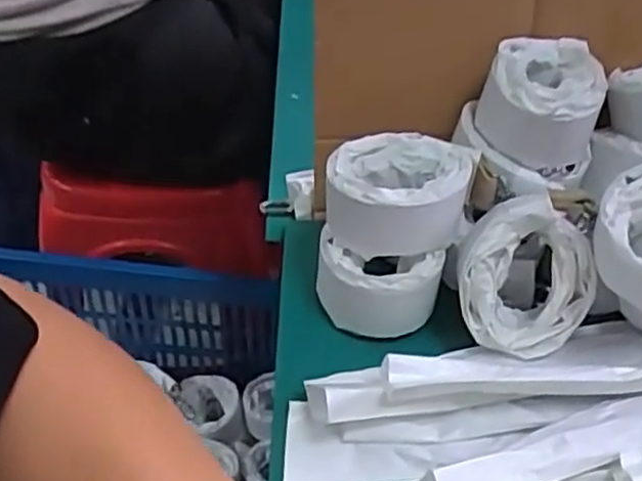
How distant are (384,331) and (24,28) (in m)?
0.662

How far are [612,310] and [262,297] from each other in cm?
54.5

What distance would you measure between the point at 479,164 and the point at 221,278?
0.552 m

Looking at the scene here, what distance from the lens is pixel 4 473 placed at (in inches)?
12.45

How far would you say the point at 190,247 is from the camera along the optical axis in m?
1.079

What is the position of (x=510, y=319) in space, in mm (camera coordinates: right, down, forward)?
(127, 53, 482)

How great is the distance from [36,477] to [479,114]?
35.6cm

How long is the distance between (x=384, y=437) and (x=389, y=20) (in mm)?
329

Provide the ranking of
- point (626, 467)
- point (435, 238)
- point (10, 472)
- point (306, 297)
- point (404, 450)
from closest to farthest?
point (10, 472) < point (626, 467) < point (404, 450) < point (435, 238) < point (306, 297)

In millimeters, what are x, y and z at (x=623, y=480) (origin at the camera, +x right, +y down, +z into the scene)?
(158, 126, 373)

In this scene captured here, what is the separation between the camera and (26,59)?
90.2 cm

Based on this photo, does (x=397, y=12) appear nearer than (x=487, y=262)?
No

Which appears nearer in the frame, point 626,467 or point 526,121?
point 626,467

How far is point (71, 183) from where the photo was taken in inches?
41.34

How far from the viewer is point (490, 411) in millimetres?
434

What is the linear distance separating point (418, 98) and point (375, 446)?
35.5 cm

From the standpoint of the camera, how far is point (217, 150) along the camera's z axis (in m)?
0.997

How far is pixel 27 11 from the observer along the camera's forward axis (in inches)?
35.88

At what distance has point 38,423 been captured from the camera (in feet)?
1.018

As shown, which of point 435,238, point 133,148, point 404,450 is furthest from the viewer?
point 133,148

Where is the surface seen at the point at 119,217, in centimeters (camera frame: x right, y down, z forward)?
(-28.1, -3.3, 105.3)

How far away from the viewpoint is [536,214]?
0.449 m

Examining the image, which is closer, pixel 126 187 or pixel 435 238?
pixel 435 238
